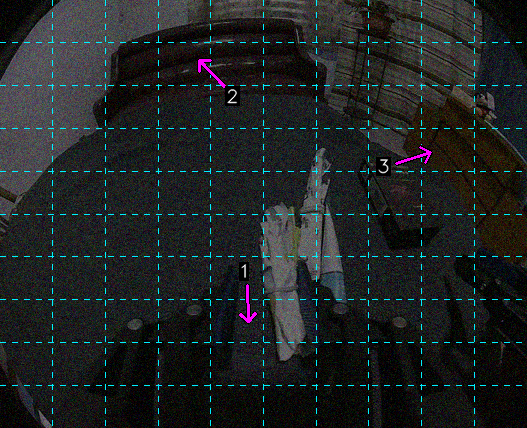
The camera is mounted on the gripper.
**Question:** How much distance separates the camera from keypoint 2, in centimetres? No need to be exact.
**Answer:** 131

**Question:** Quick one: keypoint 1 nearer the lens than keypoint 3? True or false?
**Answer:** true

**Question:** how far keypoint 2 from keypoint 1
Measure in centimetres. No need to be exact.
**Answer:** 203

